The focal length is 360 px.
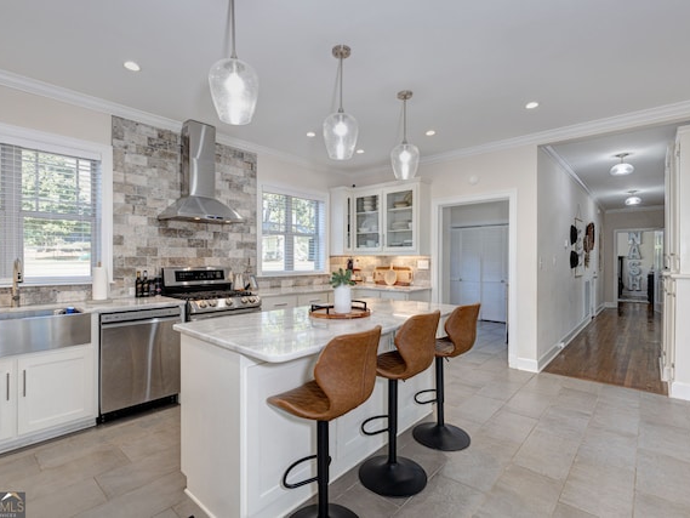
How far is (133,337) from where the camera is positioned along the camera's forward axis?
2999 mm

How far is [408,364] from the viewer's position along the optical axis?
2.07m

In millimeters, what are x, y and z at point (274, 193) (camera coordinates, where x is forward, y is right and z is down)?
(4988, -983, -913)

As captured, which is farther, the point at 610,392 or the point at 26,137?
the point at 610,392

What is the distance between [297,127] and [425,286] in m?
2.82

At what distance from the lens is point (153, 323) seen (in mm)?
3115

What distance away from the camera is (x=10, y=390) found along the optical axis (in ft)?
7.96

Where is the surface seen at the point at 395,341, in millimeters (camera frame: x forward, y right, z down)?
(2039, 286, 465)

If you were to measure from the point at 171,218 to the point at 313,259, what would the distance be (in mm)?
2376

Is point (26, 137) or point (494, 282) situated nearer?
point (26, 137)

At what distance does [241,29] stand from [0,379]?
111 inches

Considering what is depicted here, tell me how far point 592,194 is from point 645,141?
3.45 m

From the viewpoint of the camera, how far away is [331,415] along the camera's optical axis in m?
1.61

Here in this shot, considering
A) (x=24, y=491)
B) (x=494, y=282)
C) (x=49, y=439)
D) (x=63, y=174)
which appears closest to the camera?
(x=24, y=491)

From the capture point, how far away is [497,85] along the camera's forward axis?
304 cm

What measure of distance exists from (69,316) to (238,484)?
77.7 inches

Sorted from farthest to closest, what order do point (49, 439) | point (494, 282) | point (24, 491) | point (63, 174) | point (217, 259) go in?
point (494, 282), point (217, 259), point (63, 174), point (49, 439), point (24, 491)

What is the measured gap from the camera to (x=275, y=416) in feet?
5.93

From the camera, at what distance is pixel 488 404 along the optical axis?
3.32 metres

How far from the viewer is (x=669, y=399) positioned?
137 inches

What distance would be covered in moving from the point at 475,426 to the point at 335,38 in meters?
3.04

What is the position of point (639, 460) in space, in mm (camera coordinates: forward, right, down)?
(2440, 1954, 1336)
